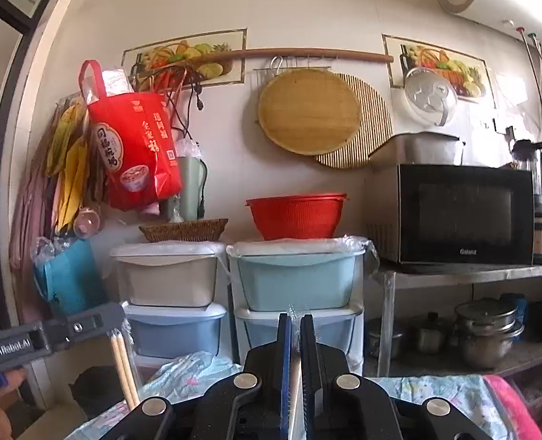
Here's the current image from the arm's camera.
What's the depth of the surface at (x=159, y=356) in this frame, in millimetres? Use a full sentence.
From where the picture was taken, the surface at (x=159, y=356) is about 750 mm away.
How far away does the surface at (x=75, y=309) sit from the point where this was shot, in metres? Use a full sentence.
The z-distance from the camera to the surface at (x=75, y=309) is 0.879 m.
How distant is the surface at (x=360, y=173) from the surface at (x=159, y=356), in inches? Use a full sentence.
The surface at (x=360, y=173) lies at a distance from the surface at (x=159, y=356) of about 36.3 in.
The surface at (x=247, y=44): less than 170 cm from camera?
yes
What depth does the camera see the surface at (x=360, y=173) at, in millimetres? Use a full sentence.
The surface at (x=360, y=173) appears at a camera distance of 1037 mm.
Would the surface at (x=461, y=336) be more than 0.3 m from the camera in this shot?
yes
